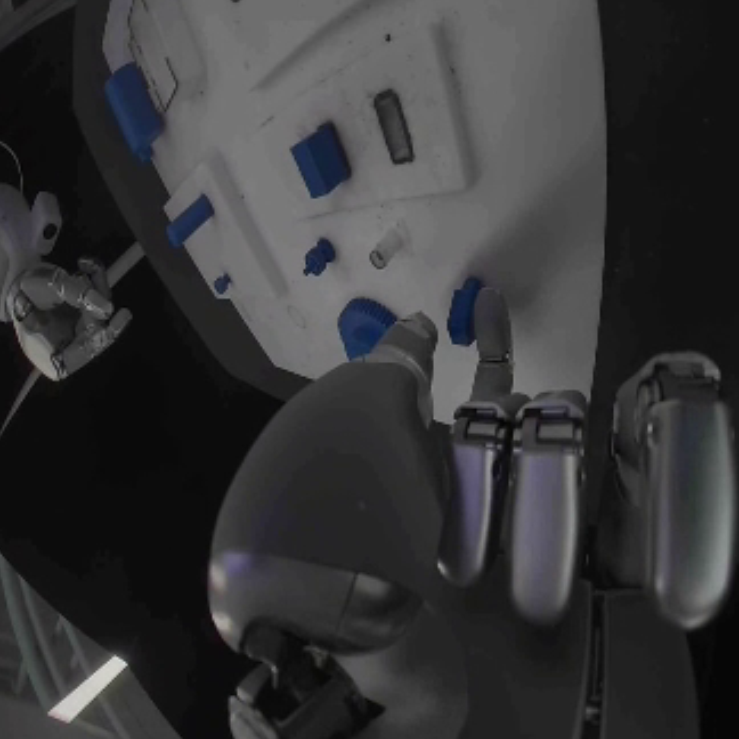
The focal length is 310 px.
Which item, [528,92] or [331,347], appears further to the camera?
[331,347]

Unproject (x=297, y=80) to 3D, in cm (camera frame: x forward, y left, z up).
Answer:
(12.5, 3.9, 11.0)

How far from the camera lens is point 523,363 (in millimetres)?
153

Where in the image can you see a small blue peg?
[466,299]

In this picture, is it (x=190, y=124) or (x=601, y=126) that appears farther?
(x=190, y=124)

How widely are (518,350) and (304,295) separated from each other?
17.0cm

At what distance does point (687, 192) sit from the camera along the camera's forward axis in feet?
0.196

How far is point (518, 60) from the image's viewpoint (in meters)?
0.071

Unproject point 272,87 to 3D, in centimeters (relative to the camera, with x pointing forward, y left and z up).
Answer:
(13.5, 5.6, 11.6)

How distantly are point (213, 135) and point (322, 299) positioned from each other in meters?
0.129

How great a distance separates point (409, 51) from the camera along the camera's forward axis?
83mm

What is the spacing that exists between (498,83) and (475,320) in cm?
7.3

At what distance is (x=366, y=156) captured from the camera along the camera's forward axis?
0.123 meters

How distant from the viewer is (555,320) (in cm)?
12.4

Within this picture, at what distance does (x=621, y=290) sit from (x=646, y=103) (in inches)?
2.47

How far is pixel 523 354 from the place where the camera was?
0.488ft

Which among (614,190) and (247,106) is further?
(247,106)

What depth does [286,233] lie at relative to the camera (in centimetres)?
21.0
